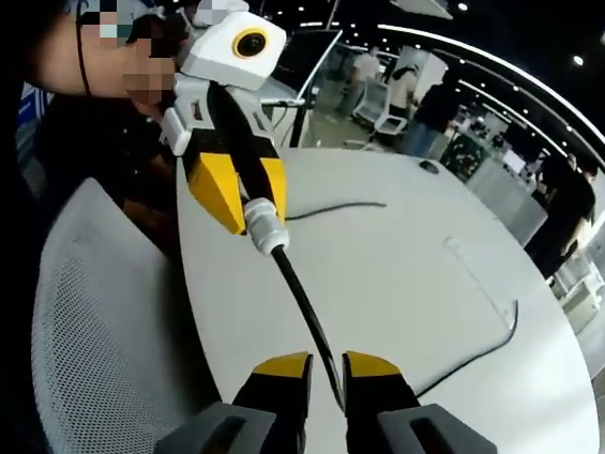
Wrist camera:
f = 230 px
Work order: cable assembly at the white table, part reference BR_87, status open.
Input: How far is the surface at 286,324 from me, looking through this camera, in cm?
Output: Somewhere near 27.6 centimetres.
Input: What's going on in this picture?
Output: Two grippers with yellow and black jaws hold a black cable with a whitish fitting on it above a white table, with people and office chairs in the background.
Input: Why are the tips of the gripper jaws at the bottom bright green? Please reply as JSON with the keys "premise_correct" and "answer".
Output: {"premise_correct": false, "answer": "The jaw tips at the bottom are yellow and black, not bright green."}
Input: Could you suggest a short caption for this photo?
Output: Grippers handling a cable in an office
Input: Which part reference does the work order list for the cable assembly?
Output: The work order lists part reference BR_87.
